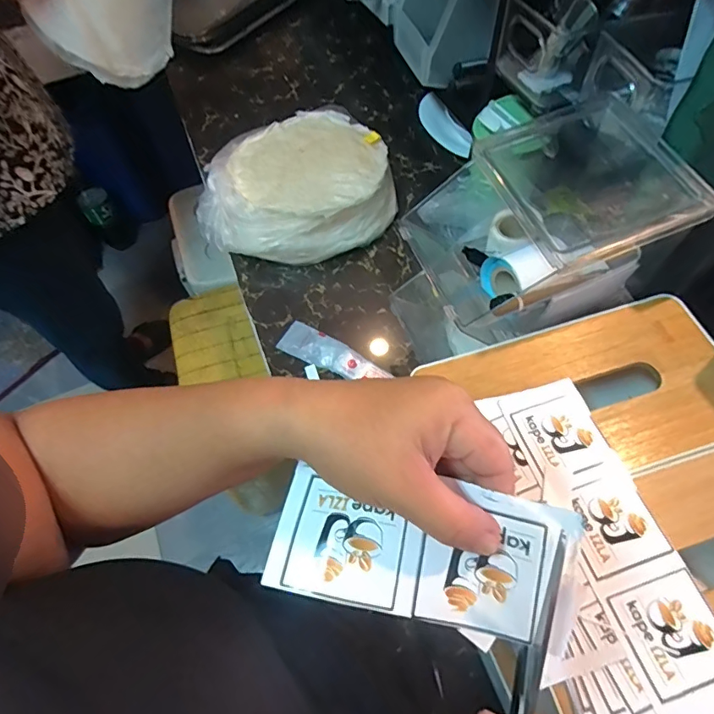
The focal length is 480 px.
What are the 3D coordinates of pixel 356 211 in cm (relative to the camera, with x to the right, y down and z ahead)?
(-0.1, -18.9, 62.4)

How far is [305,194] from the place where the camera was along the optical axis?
616 millimetres

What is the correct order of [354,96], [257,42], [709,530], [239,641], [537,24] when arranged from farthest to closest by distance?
[257,42], [354,96], [537,24], [709,530], [239,641]

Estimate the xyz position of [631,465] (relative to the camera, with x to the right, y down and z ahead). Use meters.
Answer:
(0.193, 0.076, 0.338)

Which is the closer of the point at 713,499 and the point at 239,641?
the point at 239,641

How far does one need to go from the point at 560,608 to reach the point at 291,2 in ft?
3.977

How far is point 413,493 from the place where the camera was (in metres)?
0.199

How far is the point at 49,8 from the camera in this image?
2.242 ft

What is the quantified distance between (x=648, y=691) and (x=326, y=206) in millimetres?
531

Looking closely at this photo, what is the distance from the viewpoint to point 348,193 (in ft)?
2.016

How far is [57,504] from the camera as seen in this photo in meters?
0.259

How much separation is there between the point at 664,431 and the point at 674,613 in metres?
0.123

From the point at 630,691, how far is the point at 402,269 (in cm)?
47.5

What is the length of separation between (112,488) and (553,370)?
316mm

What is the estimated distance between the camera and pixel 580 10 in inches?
17.55

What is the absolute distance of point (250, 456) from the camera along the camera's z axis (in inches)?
9.03

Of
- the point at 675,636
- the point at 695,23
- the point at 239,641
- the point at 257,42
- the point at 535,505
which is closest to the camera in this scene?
the point at 535,505

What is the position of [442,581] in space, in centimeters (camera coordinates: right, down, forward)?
(3.9, 10.1, 21.6)

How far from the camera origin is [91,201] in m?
1.597

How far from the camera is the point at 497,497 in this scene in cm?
21.4

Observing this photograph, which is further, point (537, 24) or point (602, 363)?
point (537, 24)

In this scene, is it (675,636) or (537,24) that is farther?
(537,24)

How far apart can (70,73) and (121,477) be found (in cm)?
124.3
